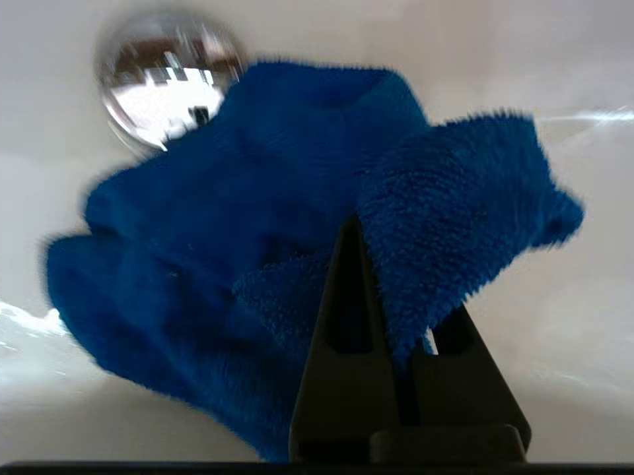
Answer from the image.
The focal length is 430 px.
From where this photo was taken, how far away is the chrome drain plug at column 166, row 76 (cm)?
22.1
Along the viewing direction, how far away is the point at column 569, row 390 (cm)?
21.6
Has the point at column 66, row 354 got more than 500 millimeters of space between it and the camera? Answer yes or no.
no
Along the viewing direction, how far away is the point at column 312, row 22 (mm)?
227
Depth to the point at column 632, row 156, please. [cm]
21.9
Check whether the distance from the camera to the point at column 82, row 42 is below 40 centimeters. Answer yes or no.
yes
